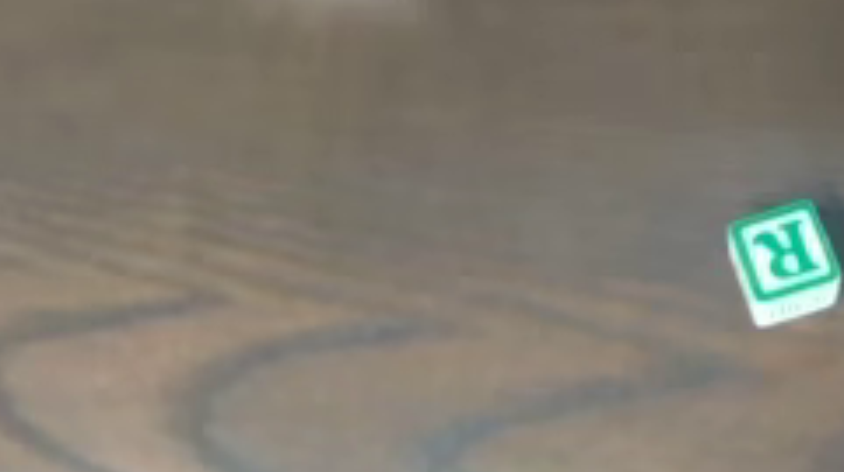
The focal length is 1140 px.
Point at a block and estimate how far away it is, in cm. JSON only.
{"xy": [775, 242], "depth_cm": 37.8}
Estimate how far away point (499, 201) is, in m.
0.44
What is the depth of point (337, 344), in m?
0.42
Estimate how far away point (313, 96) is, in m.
0.47
